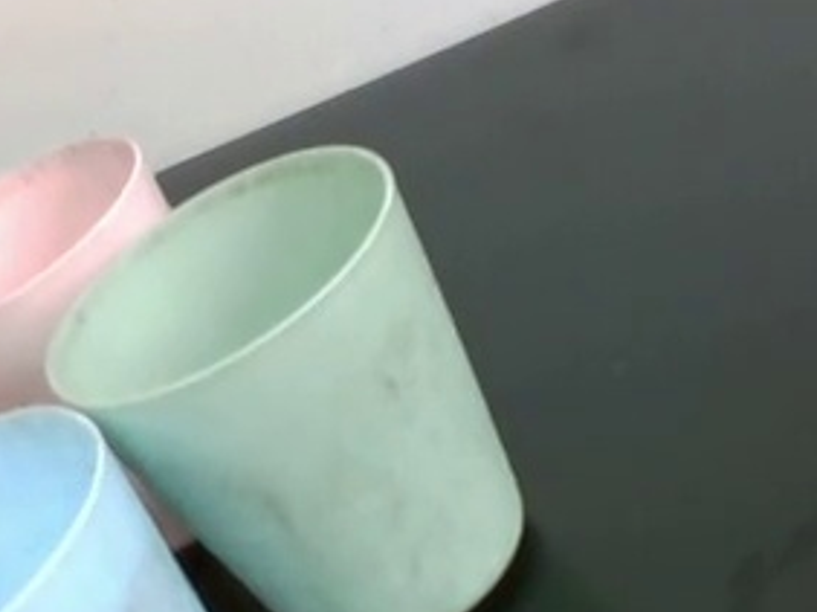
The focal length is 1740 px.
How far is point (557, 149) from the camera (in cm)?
44.9
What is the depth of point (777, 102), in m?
0.414
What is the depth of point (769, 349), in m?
0.349
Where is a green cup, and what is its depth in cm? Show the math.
Position in the image: (331, 497)
Opposite edges: (165, 220), (503, 566)
Size in the image = √((503 - 165)² + (566 - 220)²) = 484 px
True size ≈ 9.7 cm
Depth = focal length · true size / size in the image = 1740 · 9.7 / 484 = 34.9 cm
